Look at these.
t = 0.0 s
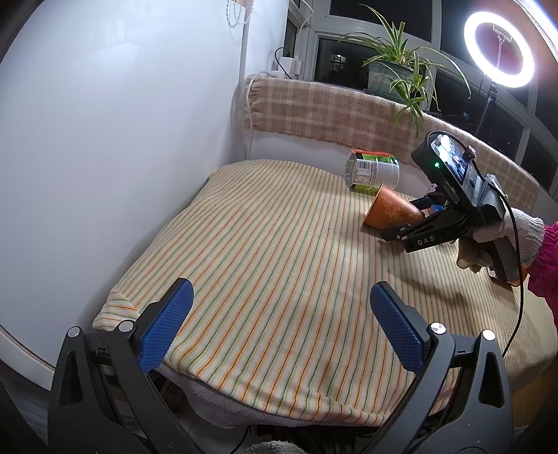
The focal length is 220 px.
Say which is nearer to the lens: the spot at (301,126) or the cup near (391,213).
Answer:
The cup near (391,213).
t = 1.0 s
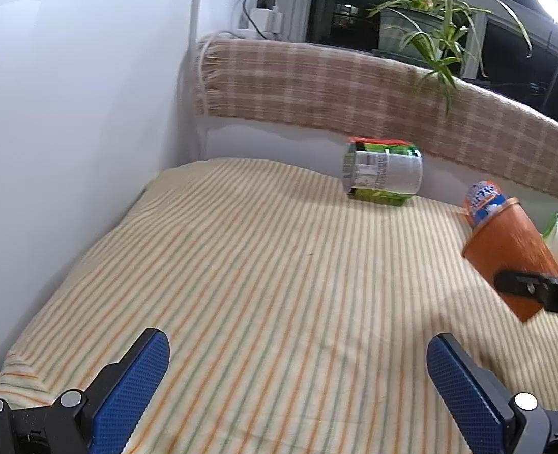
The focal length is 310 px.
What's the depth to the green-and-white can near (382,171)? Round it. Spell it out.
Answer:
Thirty-nine centimetres.
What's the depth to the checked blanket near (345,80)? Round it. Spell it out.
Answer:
Forty-four centimetres.
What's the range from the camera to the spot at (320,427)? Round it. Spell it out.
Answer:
Sixteen centimetres.
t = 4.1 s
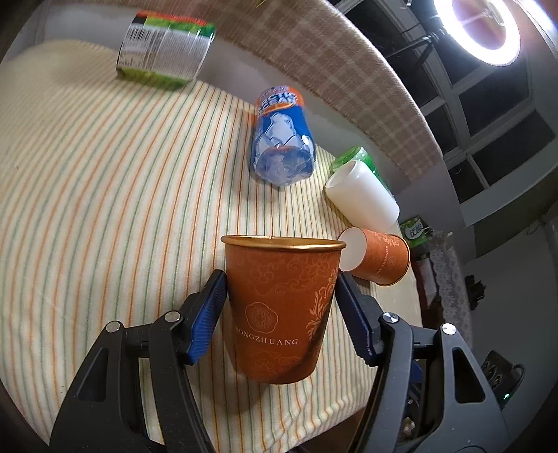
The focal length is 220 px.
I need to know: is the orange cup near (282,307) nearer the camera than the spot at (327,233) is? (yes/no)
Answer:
Yes.
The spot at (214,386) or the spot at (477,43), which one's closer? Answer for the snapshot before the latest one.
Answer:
The spot at (214,386).
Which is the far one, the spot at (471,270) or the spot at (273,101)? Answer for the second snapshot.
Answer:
The spot at (273,101).
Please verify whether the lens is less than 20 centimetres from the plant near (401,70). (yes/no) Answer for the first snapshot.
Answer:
No.
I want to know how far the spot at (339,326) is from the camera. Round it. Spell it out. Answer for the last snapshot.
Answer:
Twenty-one centimetres.
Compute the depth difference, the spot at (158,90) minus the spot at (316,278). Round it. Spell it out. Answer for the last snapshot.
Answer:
Nine centimetres.
